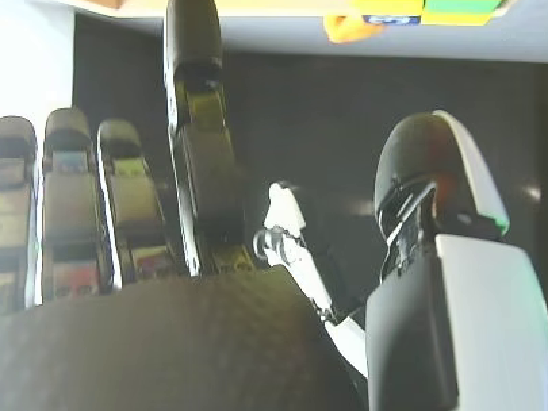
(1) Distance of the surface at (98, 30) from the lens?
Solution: about 0.469 meters
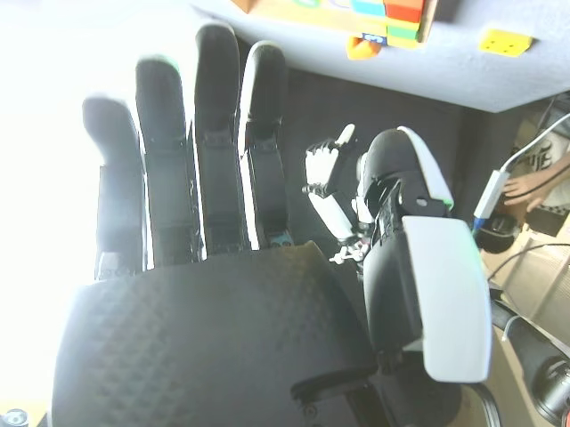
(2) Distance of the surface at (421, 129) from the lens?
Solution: about 0.843 meters
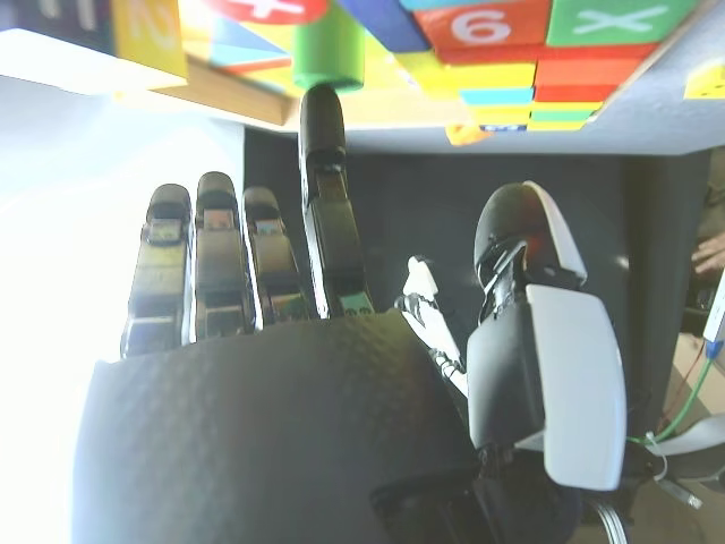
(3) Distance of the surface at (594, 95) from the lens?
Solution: about 0.139 meters
